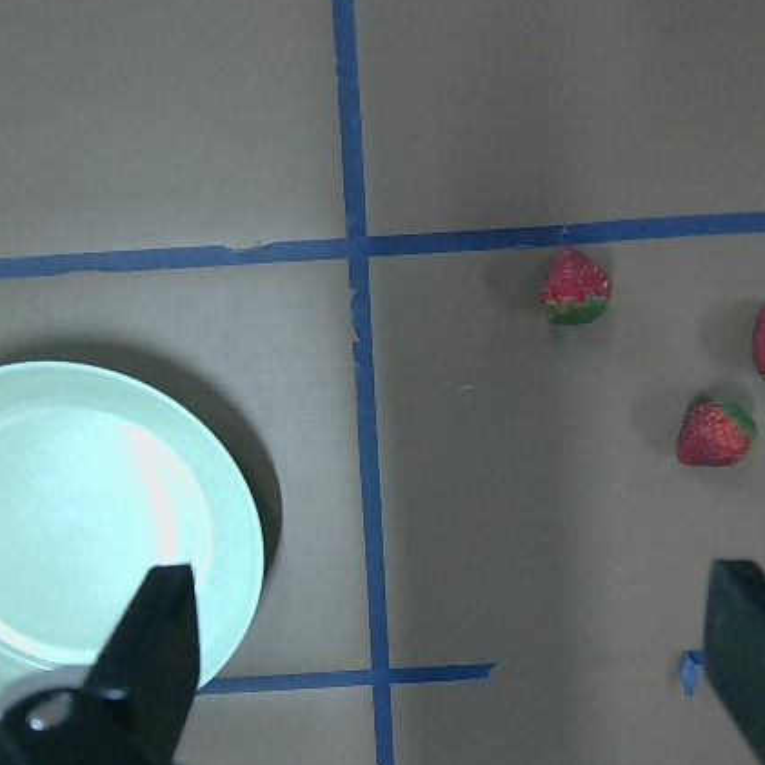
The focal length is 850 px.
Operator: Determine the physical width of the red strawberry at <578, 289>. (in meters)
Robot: The real width of the red strawberry at <578, 289> is roughly 0.030 meters.
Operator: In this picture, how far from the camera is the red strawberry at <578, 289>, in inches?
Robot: Looking through the camera, the red strawberry at <578, 289> is about 15.1 inches away.
